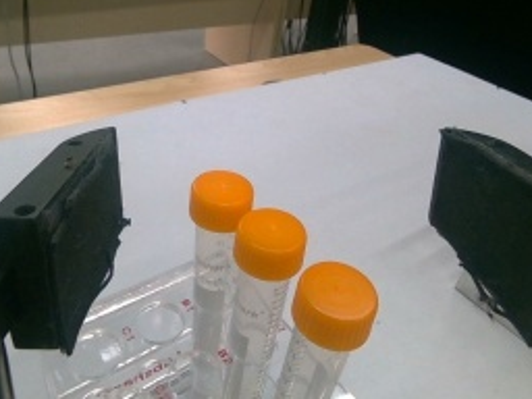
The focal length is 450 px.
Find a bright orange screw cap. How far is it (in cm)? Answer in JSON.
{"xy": [335, 294], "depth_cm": 11.2}
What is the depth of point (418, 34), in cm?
133.8
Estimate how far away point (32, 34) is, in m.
1.449
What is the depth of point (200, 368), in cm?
17.2
